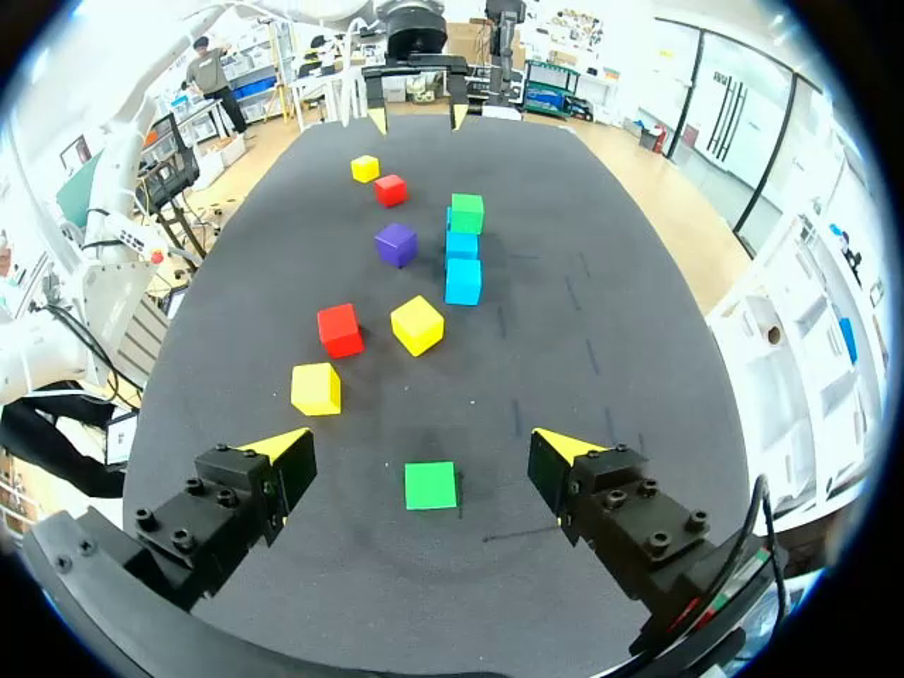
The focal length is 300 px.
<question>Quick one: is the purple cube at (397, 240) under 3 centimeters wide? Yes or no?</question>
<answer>no</answer>
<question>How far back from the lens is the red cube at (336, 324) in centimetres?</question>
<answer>roughly 22.7 centimeters</answer>
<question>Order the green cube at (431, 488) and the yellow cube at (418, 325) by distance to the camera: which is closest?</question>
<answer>the green cube</answer>
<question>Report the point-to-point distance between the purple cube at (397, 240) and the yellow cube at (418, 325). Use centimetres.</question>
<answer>roughly 10.2 centimeters</answer>
